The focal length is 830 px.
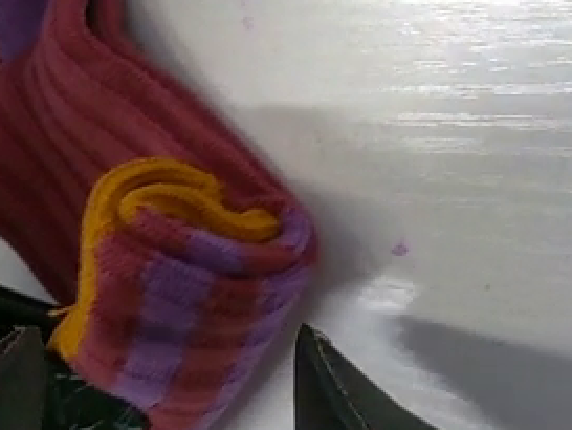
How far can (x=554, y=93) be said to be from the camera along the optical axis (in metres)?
0.127

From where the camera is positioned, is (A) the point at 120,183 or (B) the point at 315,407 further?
(A) the point at 120,183

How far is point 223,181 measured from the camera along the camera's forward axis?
0.167m

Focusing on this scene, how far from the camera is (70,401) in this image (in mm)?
176

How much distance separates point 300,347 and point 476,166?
0.134 ft

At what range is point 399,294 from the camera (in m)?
0.153

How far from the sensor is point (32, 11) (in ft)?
0.668

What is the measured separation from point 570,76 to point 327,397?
0.059 m

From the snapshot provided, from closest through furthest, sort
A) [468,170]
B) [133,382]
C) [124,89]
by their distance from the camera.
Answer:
1. [468,170]
2. [133,382]
3. [124,89]

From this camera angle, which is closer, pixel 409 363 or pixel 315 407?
pixel 315 407

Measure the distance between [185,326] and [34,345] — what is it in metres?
0.030

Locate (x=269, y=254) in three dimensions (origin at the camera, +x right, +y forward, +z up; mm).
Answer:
(-3, 153, -7)

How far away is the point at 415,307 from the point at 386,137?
3.1 cm

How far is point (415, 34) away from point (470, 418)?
2.63 inches

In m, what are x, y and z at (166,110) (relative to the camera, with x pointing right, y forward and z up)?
(-0.026, 0.176, 0.022)

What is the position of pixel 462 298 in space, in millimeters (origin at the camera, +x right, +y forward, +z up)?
(30, 145, -15)

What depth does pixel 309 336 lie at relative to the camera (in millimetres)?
139

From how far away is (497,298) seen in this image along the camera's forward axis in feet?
0.459

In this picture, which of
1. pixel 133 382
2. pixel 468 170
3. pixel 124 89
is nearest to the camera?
pixel 468 170

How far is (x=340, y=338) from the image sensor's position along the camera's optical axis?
0.166 meters

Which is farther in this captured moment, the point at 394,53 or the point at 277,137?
the point at 277,137

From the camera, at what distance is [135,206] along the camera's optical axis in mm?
149
